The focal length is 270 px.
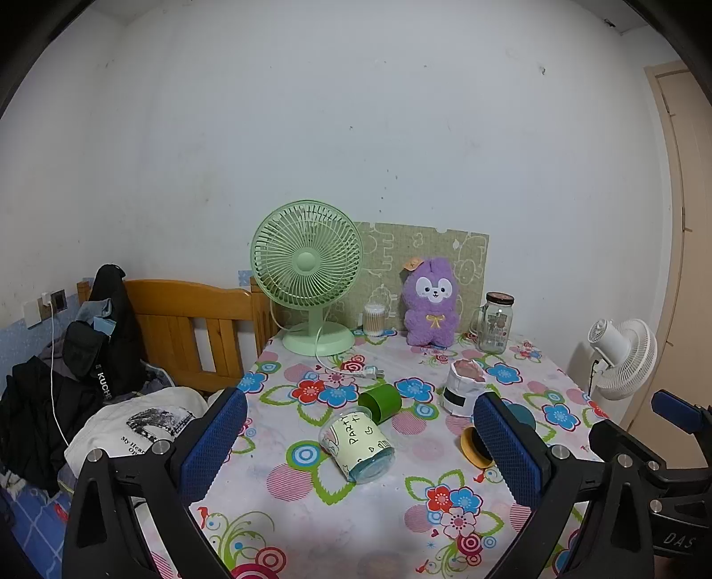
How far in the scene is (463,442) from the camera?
1.122 ft

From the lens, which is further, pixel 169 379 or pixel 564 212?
pixel 169 379

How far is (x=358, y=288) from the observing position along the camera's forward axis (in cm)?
72.9

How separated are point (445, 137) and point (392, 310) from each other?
500 millimetres

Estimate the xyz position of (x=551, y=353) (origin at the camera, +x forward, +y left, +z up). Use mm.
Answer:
(775, -669, -148)

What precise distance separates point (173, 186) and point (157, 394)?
60.2 centimetres

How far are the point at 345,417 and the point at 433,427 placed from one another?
0.515 feet

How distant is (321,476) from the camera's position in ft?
0.947

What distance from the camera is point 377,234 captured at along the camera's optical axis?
2.253ft

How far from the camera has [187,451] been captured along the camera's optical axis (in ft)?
0.210

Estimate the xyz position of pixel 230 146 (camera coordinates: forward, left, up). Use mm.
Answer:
(603, 356, 456)

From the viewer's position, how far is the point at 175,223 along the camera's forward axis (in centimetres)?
66.6

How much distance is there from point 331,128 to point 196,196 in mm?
427

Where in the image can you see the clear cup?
(357, 446)

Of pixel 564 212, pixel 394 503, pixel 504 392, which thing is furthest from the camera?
pixel 564 212

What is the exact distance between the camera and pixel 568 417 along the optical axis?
36.0 centimetres

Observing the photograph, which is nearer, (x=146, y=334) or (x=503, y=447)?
(x=503, y=447)

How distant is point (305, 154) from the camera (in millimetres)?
619
